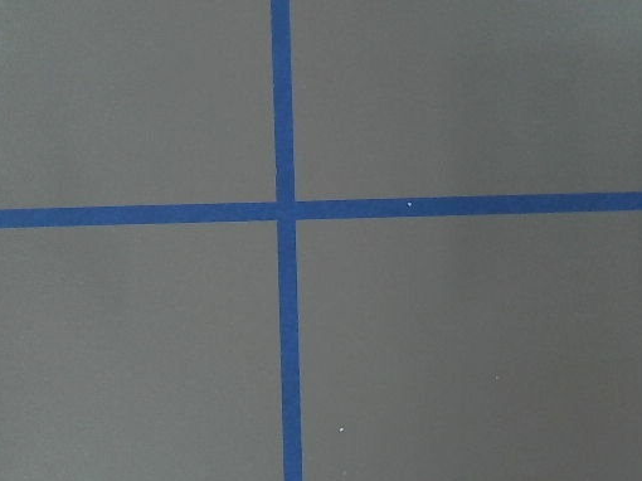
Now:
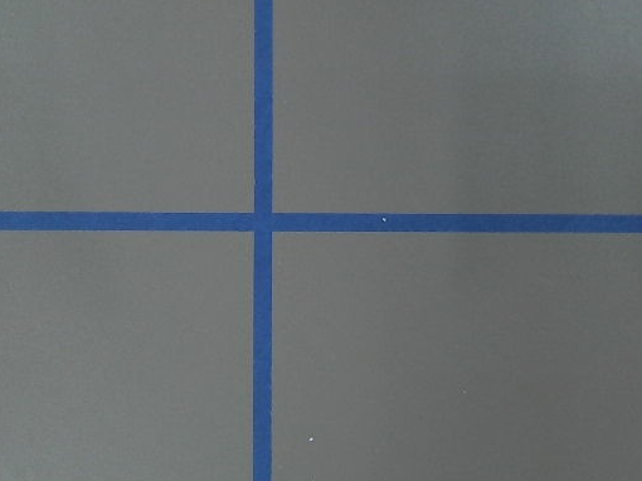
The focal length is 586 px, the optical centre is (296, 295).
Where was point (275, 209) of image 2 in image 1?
[297, 197]
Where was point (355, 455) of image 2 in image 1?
[386, 444]
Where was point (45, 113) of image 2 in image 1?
[64, 108]
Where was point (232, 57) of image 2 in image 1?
[249, 44]
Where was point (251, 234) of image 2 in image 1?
[274, 224]
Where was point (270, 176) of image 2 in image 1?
[291, 164]
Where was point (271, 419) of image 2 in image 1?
[300, 410]
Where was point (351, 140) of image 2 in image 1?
[373, 124]
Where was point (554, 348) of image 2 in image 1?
[587, 329]
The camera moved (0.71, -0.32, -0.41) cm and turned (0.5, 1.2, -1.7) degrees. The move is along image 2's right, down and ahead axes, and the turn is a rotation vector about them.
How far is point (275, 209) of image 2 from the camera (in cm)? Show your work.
In image 1: (297, 197)
Lens distortion: small
With the camera's turn undone = (297, 197) rotated by (-0.5, -1.2, 1.7) degrees = (288, 202)
Shift in x = 288 - 275 = 13 px
Pixels from centre = 288 - 296 = -8 px
Depth = (focal length · move right - pixels from centre · move ahead) / shift = (586 · 0.71 - (-8) · (-0.41)) / 13 = (416.06 - 3.28) / 13 = 412.78 / 13 = 31.8 cm
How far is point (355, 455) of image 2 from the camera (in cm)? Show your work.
In image 1: (386, 444)
Lens distortion: small
With the camera's turn undone = (386, 444) rotated by (-0.5, -1.2, 1.7) degrees = (369, 451)
Shift in x = 369 - 355 = 14 px
Pixels from centre = 369 - 296 = 73 px
Depth = (focal length · move right - pixels from centre · move ahead) / shift = (586 · 0.71 - 73 · (-0.41)) / 14 = (416.06 - (-29.93)) / 14 = 445.99 / 14 = 31.9 cm
